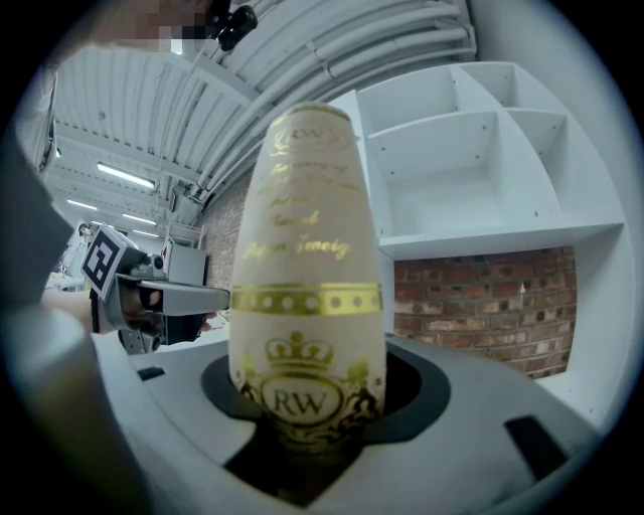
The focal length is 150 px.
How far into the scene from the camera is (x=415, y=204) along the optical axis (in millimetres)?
491

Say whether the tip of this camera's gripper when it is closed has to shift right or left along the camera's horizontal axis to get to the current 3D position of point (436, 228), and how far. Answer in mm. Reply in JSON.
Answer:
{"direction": "right", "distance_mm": 391}

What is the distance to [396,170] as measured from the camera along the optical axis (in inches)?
18.80

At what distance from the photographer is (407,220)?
0.503 metres

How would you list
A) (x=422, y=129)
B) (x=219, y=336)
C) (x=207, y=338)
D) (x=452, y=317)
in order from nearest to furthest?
(x=422, y=129) < (x=452, y=317) < (x=207, y=338) < (x=219, y=336)

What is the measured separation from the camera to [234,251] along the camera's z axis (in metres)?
1.432

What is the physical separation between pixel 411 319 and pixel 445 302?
140 mm

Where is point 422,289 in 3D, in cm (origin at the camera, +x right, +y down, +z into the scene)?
(36.7, 12.4, 49.8)

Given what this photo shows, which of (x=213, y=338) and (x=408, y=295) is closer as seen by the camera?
(x=408, y=295)

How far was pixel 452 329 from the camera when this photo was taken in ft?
1.346

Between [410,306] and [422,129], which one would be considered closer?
[422,129]

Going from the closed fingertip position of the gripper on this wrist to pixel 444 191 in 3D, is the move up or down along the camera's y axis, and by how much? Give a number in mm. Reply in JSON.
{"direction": "up", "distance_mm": 281}

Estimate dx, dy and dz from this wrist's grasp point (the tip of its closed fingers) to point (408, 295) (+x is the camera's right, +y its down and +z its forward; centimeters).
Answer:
(33.0, 9.8, 41.8)

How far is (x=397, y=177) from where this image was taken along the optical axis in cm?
51.4

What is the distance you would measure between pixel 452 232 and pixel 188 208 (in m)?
4.133

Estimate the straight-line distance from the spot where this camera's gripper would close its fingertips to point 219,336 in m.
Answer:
1.210

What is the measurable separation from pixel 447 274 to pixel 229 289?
5.593ft

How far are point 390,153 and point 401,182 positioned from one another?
0.520 feet

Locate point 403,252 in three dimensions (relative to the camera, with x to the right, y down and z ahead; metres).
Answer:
(0.215, -0.007, 0.380)

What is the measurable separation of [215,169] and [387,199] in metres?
2.739

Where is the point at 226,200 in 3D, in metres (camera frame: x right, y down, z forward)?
(-1.419, -0.814, 1.954)

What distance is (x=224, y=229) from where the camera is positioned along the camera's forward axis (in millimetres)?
1751

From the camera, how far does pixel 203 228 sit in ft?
8.674

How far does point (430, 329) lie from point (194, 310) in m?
0.657

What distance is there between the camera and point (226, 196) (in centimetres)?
200.7

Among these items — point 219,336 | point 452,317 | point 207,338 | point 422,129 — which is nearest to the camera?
point 422,129

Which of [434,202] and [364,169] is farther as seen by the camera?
[434,202]
